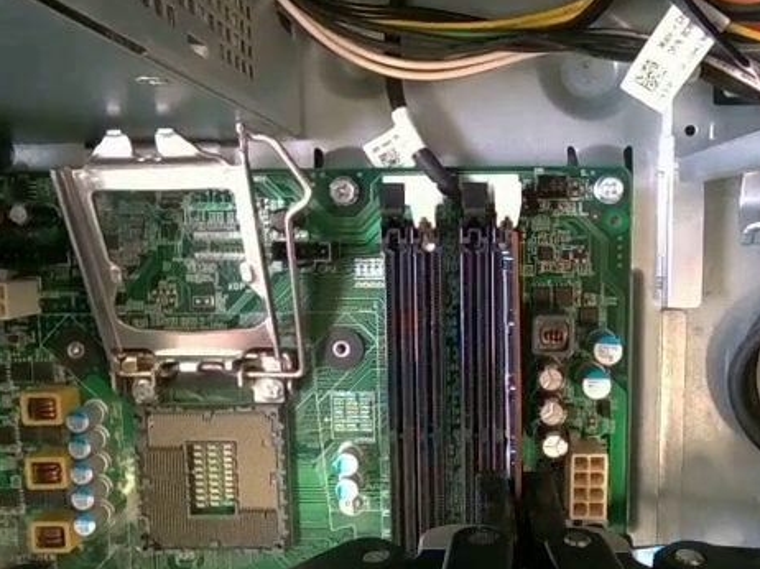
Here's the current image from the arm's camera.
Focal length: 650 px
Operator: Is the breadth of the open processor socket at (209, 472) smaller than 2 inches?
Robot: Yes.
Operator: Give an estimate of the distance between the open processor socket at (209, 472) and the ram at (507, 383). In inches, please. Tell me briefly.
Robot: Around 3.5 inches, point to point.
